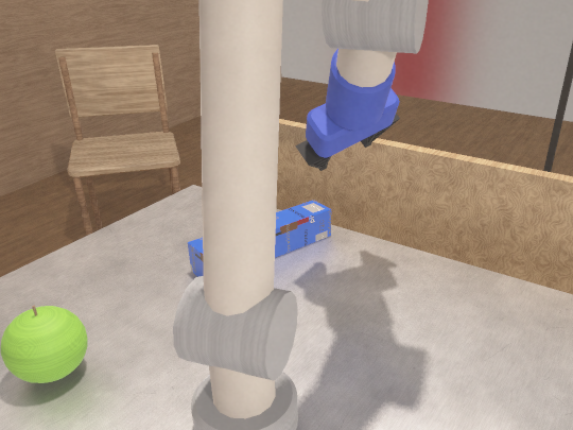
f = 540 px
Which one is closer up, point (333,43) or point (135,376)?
point (333,43)
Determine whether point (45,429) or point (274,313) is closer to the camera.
point (274,313)
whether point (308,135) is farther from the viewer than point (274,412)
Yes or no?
yes
